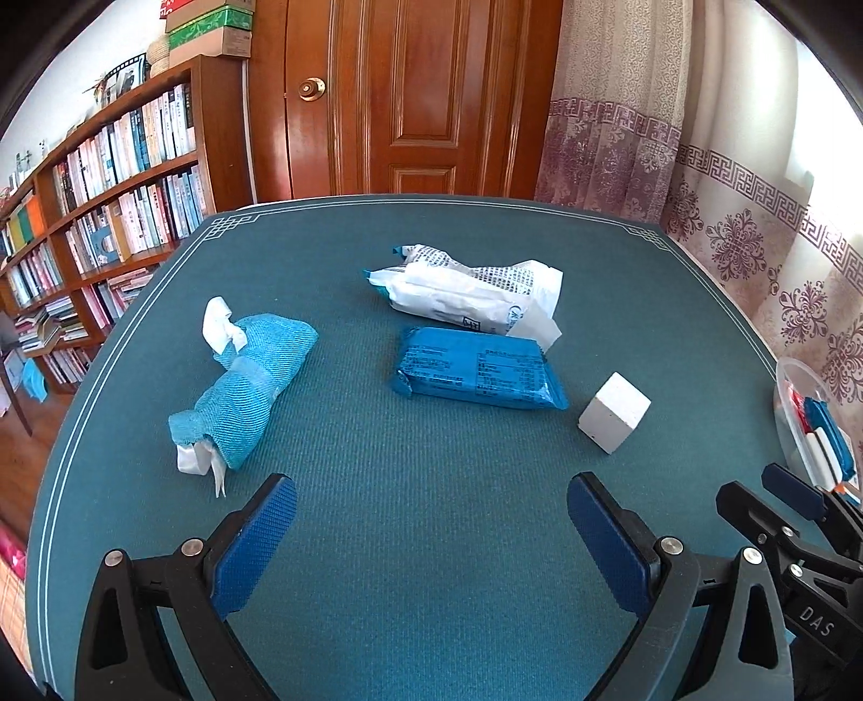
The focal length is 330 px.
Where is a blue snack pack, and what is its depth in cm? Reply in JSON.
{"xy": [501, 371], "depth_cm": 18.9}
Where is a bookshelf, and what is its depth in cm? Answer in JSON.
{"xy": [220, 142], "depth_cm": 53.3}
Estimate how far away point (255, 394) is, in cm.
15.9
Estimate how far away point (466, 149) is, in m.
0.767
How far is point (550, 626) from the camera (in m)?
0.115
